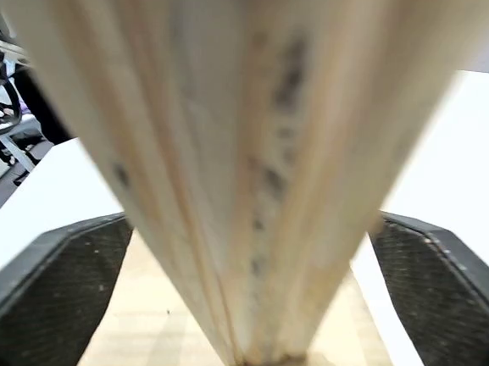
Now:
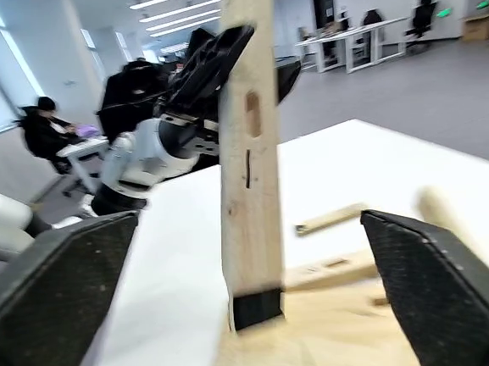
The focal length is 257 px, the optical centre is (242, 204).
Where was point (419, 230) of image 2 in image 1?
on the gripper
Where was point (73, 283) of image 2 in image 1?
on the gripper
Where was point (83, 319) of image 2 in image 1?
on the gripper
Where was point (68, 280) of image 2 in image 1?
on the gripper
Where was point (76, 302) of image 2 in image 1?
on the gripper
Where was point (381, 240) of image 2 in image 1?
on the gripper
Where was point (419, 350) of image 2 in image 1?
on the gripper
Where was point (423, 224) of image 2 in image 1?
on the gripper
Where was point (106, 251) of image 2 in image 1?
on the gripper
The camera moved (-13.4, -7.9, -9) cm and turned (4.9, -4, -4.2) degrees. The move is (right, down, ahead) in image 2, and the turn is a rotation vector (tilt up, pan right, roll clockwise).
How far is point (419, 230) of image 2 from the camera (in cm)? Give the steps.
Match in image 1: it moves with the camera, so can't triangulate
Depth: about 6.8 cm
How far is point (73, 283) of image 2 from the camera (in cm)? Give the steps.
Match in image 1: it moves with the camera, so can't triangulate
Depth: about 6.3 cm
